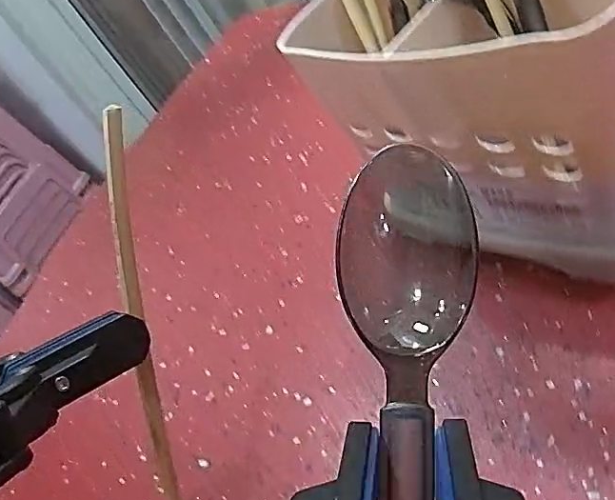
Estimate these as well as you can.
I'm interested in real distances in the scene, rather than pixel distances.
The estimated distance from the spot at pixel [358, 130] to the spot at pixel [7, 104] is 1.476 m.
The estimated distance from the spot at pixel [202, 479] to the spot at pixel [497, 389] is 0.170 m.
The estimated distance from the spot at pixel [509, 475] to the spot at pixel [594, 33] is 0.177 m.
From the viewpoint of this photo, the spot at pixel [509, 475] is 0.222 m away.
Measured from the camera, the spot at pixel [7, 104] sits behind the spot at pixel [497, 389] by 1.183 m.
